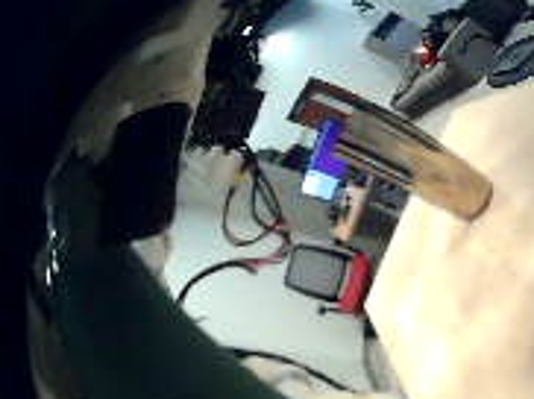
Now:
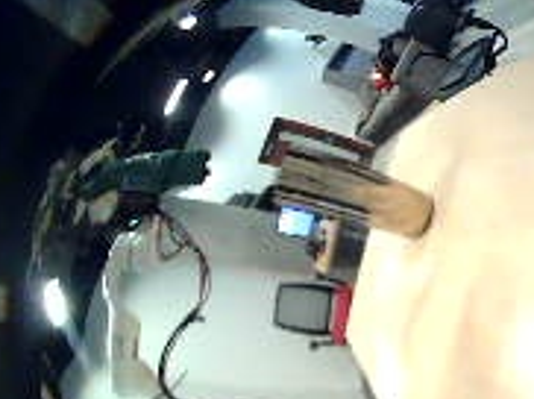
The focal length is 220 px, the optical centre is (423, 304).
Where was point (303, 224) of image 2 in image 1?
[328, 188]
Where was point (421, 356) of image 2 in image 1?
[456, 339]
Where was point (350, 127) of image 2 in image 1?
[386, 97]
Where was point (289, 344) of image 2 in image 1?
[296, 307]
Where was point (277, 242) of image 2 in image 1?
[298, 202]
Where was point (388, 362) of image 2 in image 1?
[415, 340]
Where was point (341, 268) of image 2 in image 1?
[362, 237]
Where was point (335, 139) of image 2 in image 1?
[370, 107]
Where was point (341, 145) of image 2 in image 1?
[375, 113]
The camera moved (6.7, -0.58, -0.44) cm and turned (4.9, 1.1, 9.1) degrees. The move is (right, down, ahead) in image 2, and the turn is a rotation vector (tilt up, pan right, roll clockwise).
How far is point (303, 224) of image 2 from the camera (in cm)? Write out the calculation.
Match in image 1: (328, 188)
Lens distortion: too large to triangulate
Depth by eye ≈ 186.3 cm
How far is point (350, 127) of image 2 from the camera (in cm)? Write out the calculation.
Match in image 1: (386, 97)
Lens distortion: too large to triangulate
Depth by eye ≈ 286.1 cm
